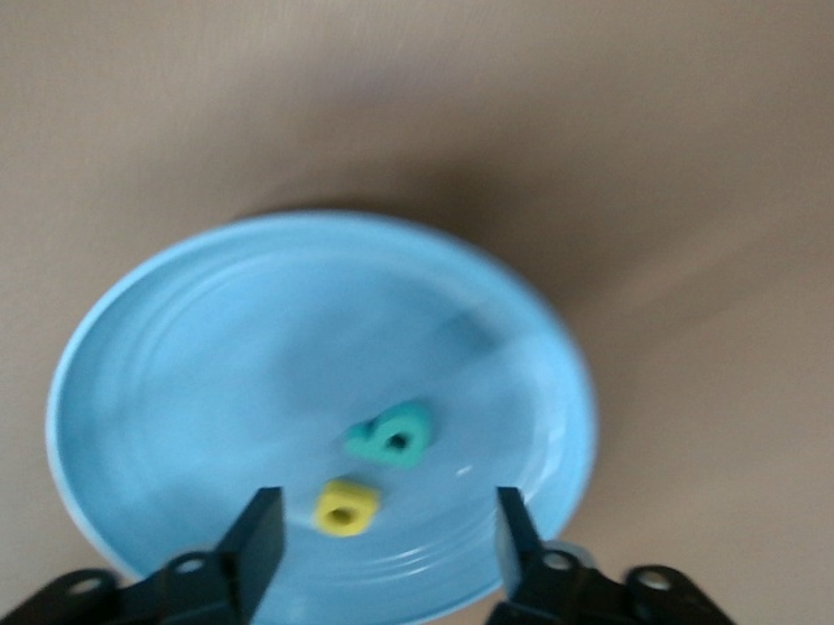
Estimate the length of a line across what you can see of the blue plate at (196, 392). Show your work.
True size: about 19.2 cm
Opposite edges: (46, 418), (594, 418)
Apparent size = 594 - 46 = 548 px
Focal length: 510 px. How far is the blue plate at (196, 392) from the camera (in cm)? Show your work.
Depth = focal length * true size / apparent size = 510 * 19.2 / 548 = 17.9 cm
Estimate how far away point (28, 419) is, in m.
0.195
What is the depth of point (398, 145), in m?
0.162
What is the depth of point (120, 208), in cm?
16.4
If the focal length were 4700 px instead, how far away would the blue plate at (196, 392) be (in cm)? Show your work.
Depth = focal length * true size / apparent size = 4700 * 19.2 / 548 = 164.7 cm
